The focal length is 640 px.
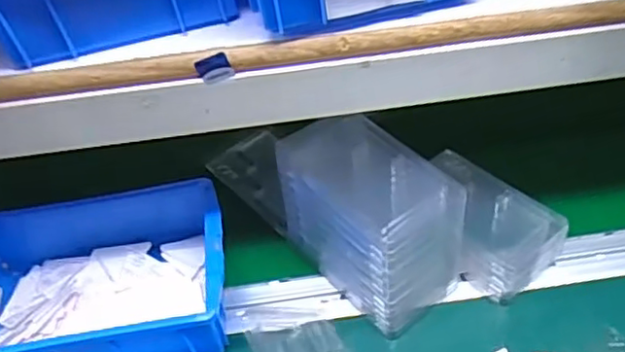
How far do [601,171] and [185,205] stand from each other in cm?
69.8

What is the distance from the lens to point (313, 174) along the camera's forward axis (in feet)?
1.592

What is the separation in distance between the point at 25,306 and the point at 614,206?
827mm

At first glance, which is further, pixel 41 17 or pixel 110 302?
pixel 110 302

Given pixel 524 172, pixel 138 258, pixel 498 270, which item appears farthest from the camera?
pixel 524 172

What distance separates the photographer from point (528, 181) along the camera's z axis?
1023mm

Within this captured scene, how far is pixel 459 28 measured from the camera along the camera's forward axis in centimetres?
35.2

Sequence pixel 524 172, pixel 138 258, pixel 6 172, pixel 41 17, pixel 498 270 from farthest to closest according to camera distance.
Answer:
1. pixel 524 172
2. pixel 6 172
3. pixel 138 258
4. pixel 498 270
5. pixel 41 17

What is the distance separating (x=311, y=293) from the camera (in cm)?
52.1

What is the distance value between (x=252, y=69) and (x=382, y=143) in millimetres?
141

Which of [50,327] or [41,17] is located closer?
[41,17]

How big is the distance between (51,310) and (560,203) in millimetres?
793

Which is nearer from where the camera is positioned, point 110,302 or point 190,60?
point 190,60

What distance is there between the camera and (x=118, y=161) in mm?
950

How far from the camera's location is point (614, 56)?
1.311 feet

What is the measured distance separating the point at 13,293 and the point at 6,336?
0.204ft

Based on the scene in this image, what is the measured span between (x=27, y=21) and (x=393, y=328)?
303 millimetres

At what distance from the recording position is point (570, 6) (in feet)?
1.148

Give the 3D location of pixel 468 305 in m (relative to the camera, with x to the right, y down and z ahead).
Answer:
(0.124, 0.103, 0.494)

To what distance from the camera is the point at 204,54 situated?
14.02 inches

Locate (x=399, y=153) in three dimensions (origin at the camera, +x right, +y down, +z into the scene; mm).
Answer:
(64, -16, 463)

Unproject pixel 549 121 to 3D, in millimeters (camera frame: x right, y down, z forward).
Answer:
(372, -87, 980)

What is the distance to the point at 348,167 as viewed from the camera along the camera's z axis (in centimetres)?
47.6
